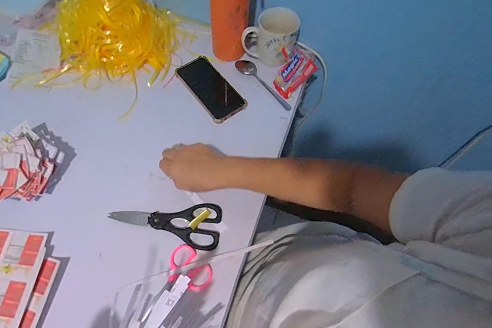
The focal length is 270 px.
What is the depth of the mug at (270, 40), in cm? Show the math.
Edges: (291, 9), (261, 62)
Physical size across the line of sight ≈ 13.1 cm
Size in the image = √((291 − 261)² + (62 − 9)²) = 61 px
Depth = focal length × physical size ÷ size in the image = 270 × 13.1 ÷ 61 = 58.0 cm
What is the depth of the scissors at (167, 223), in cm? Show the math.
Edges: (107, 216), (222, 216)
Physical size across the line of sight ≈ 19.7 cm
Size in the image = 222 − 107 = 115 px
Depth = focal length × physical size ÷ size in the image = 270 × 19.7 ÷ 115 = 46.3 cm
